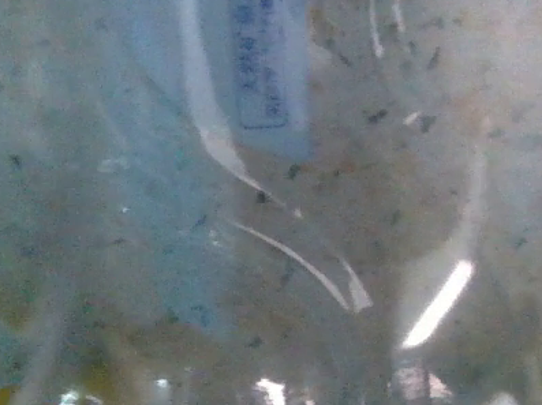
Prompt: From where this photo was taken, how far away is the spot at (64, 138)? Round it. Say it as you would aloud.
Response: three inches

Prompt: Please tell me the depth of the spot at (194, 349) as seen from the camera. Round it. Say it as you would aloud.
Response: four inches

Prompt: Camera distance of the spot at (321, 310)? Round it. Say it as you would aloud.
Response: three inches

